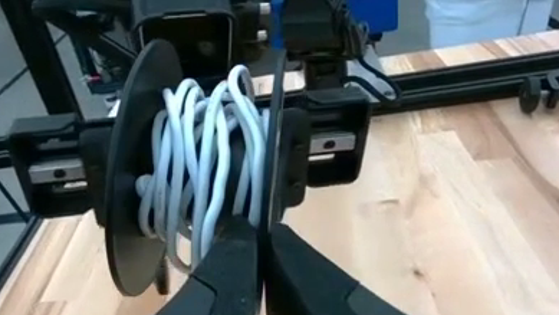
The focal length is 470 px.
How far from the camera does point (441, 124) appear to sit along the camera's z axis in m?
0.58

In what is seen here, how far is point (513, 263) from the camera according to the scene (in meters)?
0.40

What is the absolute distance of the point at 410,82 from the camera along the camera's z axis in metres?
0.65

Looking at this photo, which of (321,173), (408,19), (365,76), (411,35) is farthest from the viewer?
(408,19)

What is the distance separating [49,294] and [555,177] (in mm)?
499

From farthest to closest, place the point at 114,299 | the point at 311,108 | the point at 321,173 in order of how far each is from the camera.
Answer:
the point at 114,299, the point at 321,173, the point at 311,108

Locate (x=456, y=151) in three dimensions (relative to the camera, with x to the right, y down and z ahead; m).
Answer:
(0.189, -0.006, 0.534)

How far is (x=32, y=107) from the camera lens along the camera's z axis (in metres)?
2.81

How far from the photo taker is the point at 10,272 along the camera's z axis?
46.1cm

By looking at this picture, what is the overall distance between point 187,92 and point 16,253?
46.3 centimetres

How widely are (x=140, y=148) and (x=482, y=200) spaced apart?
40.9 cm

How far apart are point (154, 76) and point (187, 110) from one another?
14 millimetres

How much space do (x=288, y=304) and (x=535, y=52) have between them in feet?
2.36

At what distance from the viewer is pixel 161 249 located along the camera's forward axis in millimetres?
142

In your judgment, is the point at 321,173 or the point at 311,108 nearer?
the point at 311,108

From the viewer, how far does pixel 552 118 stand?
0.56 metres

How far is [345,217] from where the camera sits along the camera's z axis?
46.8cm

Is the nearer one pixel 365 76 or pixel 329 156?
pixel 329 156

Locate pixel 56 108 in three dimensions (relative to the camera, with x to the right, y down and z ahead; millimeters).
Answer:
(-305, -67, 603)

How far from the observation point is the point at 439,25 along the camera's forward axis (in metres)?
1.66

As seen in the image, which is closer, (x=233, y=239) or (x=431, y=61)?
(x=233, y=239)

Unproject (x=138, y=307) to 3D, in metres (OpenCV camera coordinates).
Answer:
(-0.126, 0.134, 0.402)

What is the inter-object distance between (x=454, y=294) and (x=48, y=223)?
43.4 centimetres
